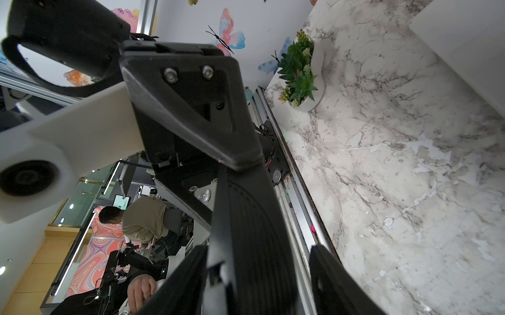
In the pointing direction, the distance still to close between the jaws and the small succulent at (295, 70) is 34.7 cm.
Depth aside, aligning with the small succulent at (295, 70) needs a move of 8.5 cm right and 7.3 cm up.
